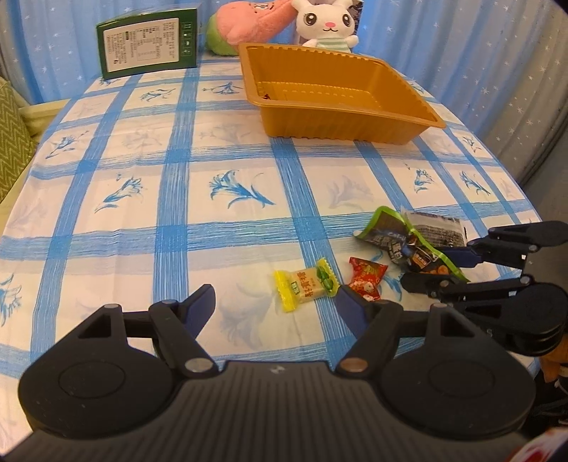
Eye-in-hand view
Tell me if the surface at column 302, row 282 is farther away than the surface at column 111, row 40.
No.
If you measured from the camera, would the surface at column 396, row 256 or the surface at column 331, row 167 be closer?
The surface at column 396, row 256.
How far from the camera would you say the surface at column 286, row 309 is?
Approx. 18.3 centimetres.
